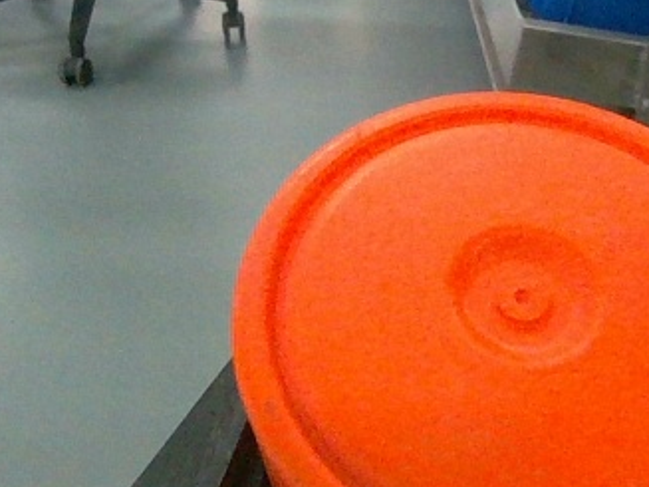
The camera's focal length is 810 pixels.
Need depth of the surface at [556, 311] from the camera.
roughly 0.064 meters
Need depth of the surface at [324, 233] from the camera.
roughly 0.067 meters
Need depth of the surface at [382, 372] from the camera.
roughly 0.064 meters
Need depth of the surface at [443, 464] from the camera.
roughly 0.062 meters
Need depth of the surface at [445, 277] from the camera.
roughly 0.065 meters
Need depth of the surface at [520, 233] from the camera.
roughly 0.065 meters
